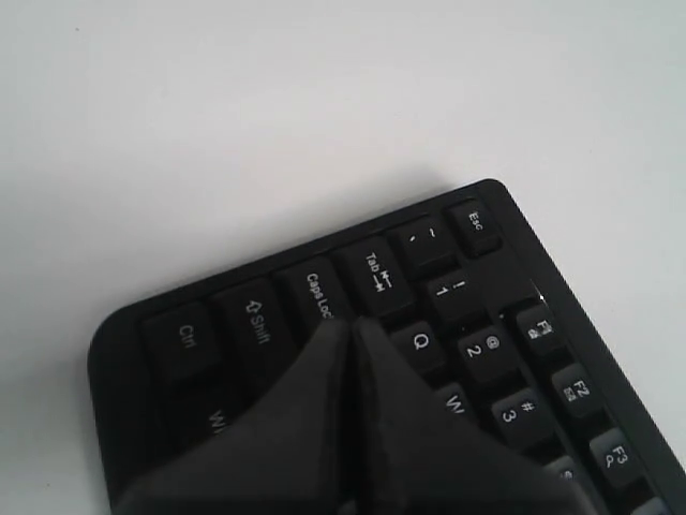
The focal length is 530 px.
- What is the depth value of pixel column 372, row 217? Reply in plain English.
- From the look of it, pixel column 372, row 217 is 0.191 meters from the camera.
- How far away from the viewer does the keyboard at column 473, row 354 sit? Reply in plain English.
- The keyboard at column 473, row 354 sits 0.151 meters from the camera.
- Does pixel column 657, row 433 lie beyond 0.3 meters of the camera? Yes or no?
- No
- Please tell me whether pixel column 68, row 108 or pixel column 262, row 456 is farther from the camera. Reply in plain English.
- In terms of distance to the camera, between pixel column 68, row 108 and pixel column 262, row 456 the larger belongs to pixel column 68, row 108.
- How far back from the lens is pixel column 218, row 421? Reply in plain English.
- The camera sees pixel column 218, row 421 at a depth of 0.135 meters.
- Pixel column 526, row 362 is how far from the camera? Reply in plain English.
- The estimated depth of pixel column 526, row 362 from the camera is 0.154 meters.
- Can you tell how far pixel column 375, row 366 is from the camera? Reply in plain English.
- The depth of pixel column 375, row 366 is 0.091 meters.
